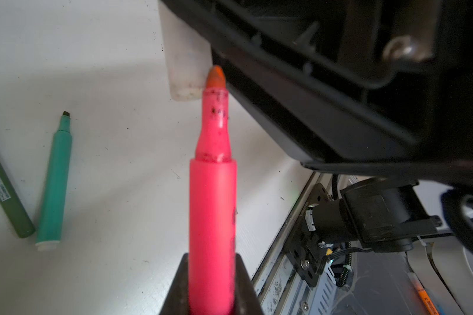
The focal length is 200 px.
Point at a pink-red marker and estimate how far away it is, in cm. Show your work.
Pixel: (213, 165)
Opposite edges: (189, 197), (235, 198)
Span in pixels = √((235 - 189)² + (198 - 197)²) = 46 px
True span ≈ 1.5 cm
Distance from the camera = focal length × true span / span in pixels = 200 × 1.5 / 46 = 6.5 cm
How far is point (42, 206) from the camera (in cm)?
16.0
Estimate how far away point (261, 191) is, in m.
0.32
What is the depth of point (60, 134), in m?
0.18
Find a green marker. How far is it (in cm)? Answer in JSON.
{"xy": [49, 236], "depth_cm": 15.2}
